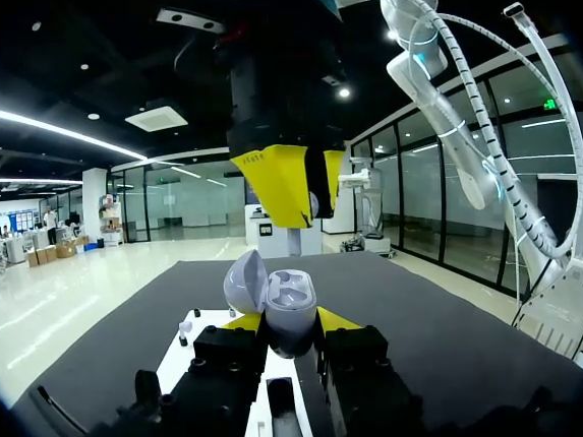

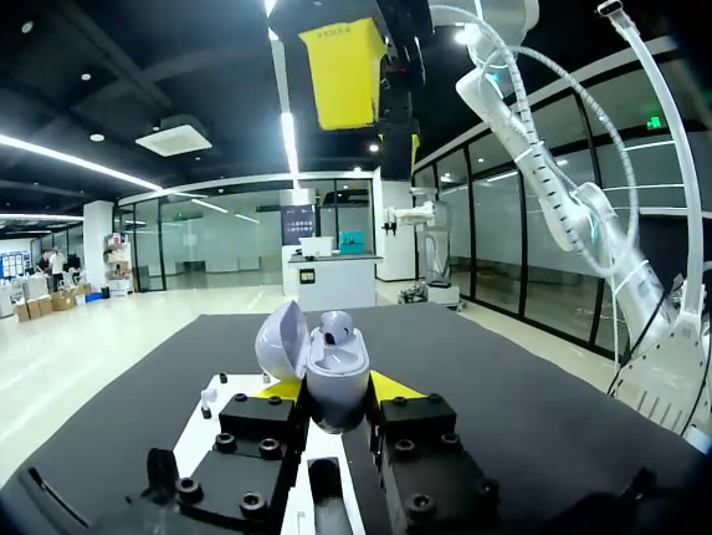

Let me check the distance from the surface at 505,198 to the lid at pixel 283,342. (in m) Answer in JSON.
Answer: {"result_m": 3.15}
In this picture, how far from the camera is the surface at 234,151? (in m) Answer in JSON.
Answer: {"result_m": 3.46}
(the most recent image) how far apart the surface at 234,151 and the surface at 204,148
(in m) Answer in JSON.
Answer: {"result_m": 0.62}
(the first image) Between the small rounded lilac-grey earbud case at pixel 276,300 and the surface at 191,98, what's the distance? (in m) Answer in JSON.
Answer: {"result_m": 3.45}
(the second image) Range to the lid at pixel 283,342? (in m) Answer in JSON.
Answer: {"result_m": 0.10}
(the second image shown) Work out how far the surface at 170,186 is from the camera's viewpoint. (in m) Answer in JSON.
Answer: {"result_m": 3.97}
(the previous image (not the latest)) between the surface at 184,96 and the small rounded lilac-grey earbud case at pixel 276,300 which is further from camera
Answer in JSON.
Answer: {"result": "surface at 184,96"}
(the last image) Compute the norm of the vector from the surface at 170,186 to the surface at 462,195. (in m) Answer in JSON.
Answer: {"result_m": 5.13}
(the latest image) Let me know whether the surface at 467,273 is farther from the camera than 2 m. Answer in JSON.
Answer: {"result": true}
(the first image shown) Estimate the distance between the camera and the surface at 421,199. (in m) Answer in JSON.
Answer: {"result_m": 2.67}
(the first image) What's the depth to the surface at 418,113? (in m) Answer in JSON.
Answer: {"result_m": 2.45}
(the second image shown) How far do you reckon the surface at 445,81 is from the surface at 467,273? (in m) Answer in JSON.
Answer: {"result_m": 2.43}
